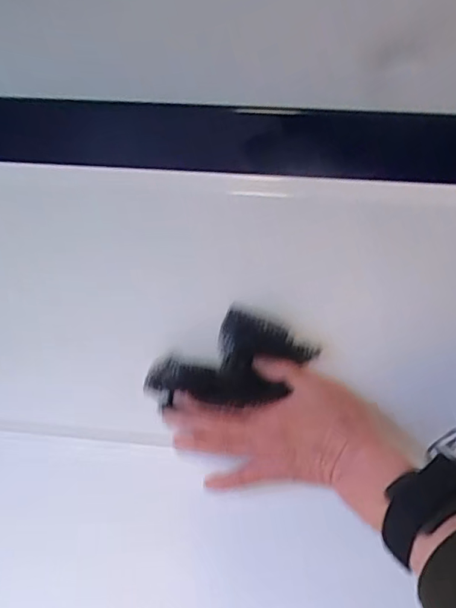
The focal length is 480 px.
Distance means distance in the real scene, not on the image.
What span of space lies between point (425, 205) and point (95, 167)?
0.808 ft

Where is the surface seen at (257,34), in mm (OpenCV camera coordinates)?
(15, -137, 244)

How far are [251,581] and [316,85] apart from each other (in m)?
0.421

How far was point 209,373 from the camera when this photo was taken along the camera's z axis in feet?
1.216

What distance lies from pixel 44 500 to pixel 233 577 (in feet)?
0.616

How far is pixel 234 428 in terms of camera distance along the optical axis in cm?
37.6

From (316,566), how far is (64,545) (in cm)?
23.5

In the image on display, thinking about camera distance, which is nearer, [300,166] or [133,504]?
[300,166]

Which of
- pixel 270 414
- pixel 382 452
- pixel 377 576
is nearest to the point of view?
pixel 382 452

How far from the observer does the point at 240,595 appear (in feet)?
1.454

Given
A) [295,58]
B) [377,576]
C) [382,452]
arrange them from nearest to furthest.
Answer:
[295,58], [382,452], [377,576]

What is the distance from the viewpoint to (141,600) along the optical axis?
45.2cm

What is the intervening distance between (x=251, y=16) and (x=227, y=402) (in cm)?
25.4

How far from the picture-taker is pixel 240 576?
0.442 m

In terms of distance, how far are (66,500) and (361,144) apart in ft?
1.305

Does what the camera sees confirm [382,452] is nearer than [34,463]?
Yes

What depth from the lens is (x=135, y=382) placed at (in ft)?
1.338

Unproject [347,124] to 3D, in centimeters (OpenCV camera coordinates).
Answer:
(8.6, -13.0, 34.7)

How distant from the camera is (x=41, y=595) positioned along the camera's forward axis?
1.517 feet

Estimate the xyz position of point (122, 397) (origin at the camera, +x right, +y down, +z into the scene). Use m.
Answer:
(-0.091, 0.080, 0.410)

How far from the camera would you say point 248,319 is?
14.38 inches

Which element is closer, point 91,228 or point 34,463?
point 91,228

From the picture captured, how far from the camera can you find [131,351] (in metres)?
0.406
